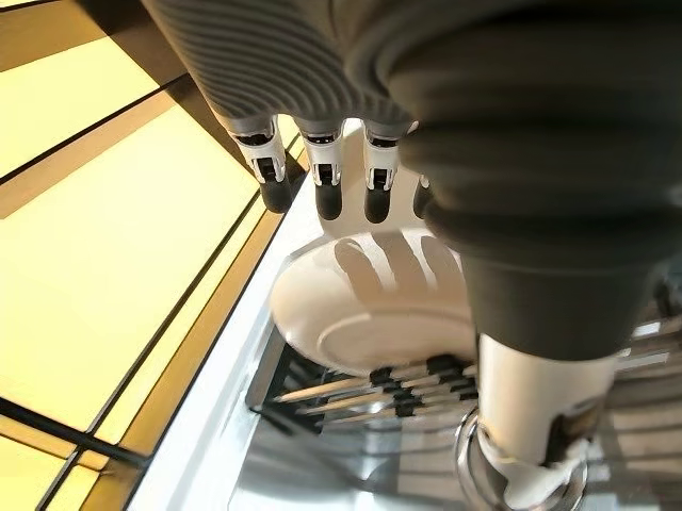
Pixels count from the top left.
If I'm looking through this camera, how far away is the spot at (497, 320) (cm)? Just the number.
7.3
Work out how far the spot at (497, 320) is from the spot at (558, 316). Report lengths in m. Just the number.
0.012
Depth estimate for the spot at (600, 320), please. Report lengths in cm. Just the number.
6.3
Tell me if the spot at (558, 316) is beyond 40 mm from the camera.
Yes
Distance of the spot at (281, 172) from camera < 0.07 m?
No
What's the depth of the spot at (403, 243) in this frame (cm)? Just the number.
17.1
